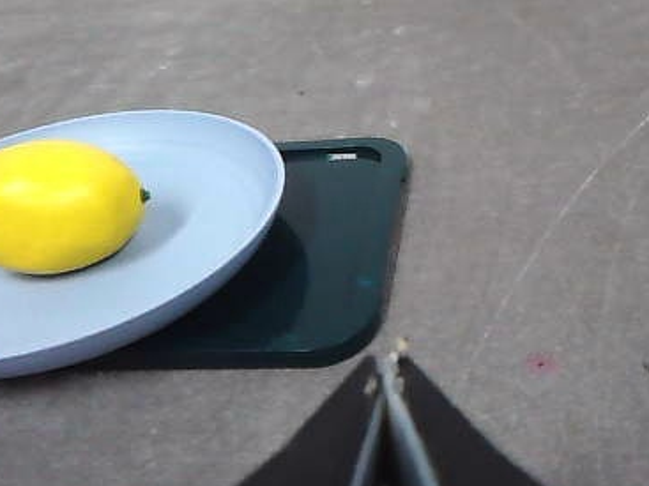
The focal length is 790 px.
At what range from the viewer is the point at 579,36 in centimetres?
51.0

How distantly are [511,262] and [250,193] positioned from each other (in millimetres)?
125

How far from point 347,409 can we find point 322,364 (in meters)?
0.197

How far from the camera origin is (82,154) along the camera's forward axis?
1.135 ft

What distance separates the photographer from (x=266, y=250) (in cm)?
36.3

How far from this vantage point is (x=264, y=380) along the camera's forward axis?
30.3 centimetres

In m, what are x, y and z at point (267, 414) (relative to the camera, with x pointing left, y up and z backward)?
(0.020, -0.061, -0.289)

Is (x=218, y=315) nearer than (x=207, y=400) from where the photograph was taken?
No

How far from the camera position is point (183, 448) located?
0.928ft

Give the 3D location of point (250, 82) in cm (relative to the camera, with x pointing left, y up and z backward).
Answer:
(4.9, 10.6, -52.5)

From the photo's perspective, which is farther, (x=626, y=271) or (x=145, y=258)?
(x=145, y=258)

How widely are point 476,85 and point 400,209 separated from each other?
136 millimetres

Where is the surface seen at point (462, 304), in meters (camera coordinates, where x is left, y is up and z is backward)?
(-0.055, -0.025, -0.317)

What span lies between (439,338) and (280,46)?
1.077ft

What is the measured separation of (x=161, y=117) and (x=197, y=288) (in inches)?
6.25

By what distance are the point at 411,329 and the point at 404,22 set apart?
32.9 cm

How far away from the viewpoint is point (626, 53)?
1.564 ft

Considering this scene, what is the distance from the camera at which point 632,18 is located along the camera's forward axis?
0.518 meters

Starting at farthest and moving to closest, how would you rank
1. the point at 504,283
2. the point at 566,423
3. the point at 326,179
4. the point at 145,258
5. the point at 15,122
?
the point at 15,122
the point at 326,179
the point at 145,258
the point at 504,283
the point at 566,423

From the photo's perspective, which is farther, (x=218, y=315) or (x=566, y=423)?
(x=218, y=315)

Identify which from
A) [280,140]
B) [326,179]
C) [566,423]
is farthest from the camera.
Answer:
[280,140]

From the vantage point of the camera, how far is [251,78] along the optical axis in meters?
0.530

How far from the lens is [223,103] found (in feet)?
1.659
